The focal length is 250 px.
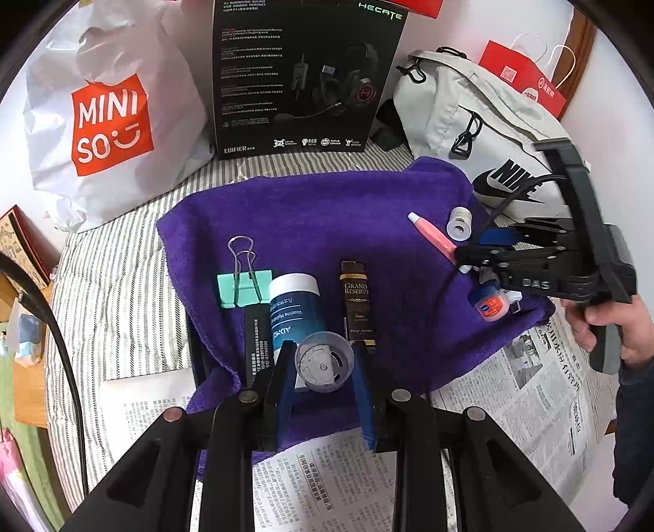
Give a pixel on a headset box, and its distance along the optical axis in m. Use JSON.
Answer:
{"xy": [306, 77], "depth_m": 0.211}

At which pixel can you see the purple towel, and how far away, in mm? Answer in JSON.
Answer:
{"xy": [327, 213], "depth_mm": 244}

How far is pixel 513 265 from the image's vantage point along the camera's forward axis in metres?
0.144

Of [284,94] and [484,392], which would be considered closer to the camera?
[484,392]

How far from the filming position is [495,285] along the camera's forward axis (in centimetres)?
19.5

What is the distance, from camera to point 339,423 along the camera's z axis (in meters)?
0.155

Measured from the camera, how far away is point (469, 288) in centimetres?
22.9

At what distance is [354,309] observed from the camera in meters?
0.188

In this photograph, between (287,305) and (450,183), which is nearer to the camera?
(287,305)

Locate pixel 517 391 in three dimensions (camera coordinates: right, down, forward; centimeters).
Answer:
(19.9, 10.9, 18.3)

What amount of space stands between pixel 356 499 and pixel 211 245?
0.753ft

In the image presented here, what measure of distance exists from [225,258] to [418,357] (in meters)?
0.180

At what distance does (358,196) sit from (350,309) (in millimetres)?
130

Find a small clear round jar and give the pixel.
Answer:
(324, 361)

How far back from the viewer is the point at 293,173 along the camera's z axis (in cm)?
28.1

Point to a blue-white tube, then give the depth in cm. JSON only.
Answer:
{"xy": [292, 311], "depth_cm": 15.4}

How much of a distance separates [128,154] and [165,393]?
8.01 inches

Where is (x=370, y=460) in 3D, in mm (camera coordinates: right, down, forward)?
(34, 126, 146)

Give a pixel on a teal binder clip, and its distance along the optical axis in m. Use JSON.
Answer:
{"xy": [244, 286], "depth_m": 0.178}

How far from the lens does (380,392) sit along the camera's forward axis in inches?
3.23

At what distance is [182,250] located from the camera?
0.545 feet

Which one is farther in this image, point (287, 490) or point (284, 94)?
point (284, 94)

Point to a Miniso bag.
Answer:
(110,118)
